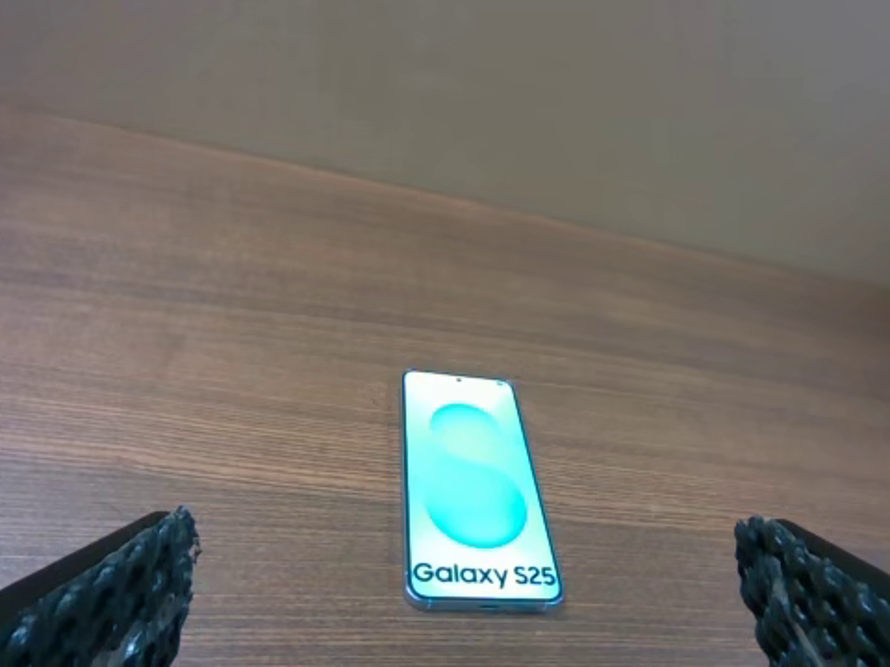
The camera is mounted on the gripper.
To be level with the phone at pixel x=483, y=564, the gripper must still advance 5 in.
The end effector points straight at the phone at pixel x=483, y=564 after shifting 0 in right and 5 in down.
